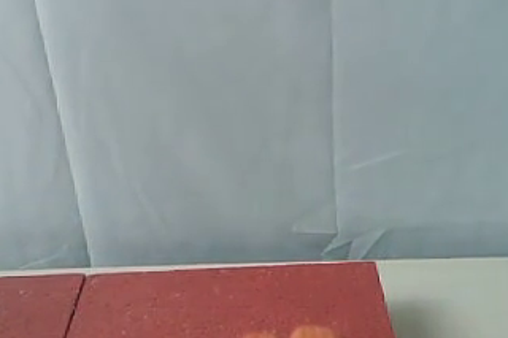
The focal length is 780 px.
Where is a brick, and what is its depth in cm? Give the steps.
Position in the image: (173, 318)
Endpoints: (71, 324), (385, 309)
Apparent span = √((385 - 71)² + (324 - 309)²) = 314 px
Actual span ≈ 23.4 cm
Distance = focal length · actual span / apparent span = 780 · 23.4 / 314 = 58.1 cm
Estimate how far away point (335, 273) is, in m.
0.63
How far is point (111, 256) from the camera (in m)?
0.78
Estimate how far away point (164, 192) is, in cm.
74.1
